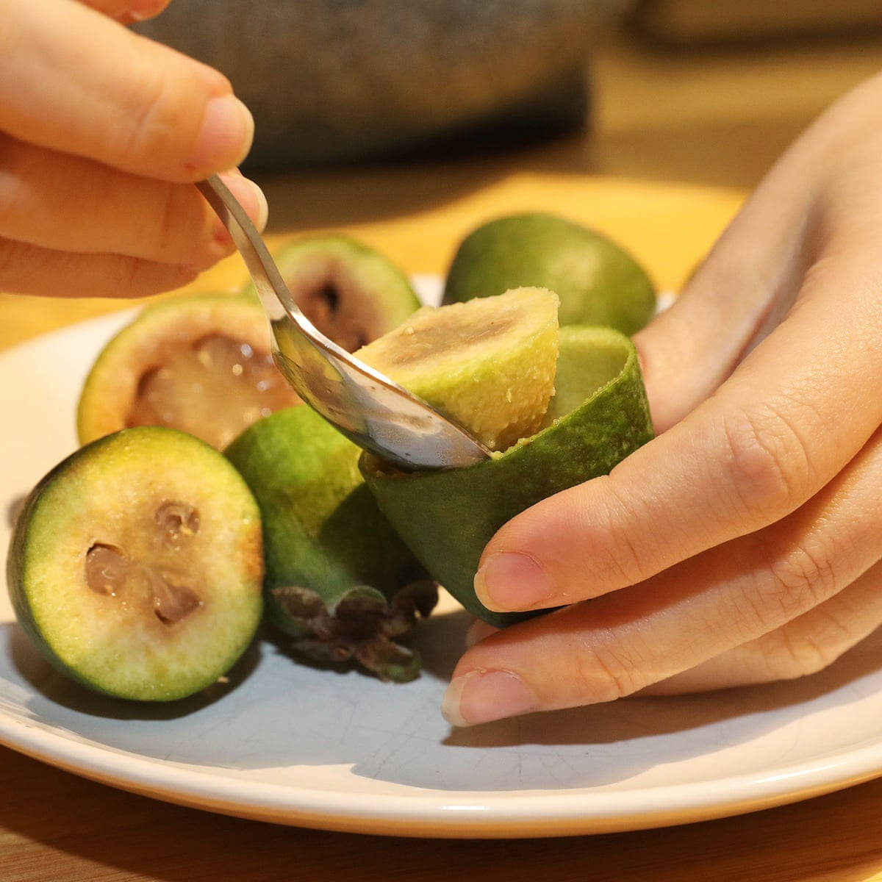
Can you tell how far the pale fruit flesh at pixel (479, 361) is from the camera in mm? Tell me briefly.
Measured from the camera, the pale fruit flesh at pixel (479, 361) is 268 mm away.
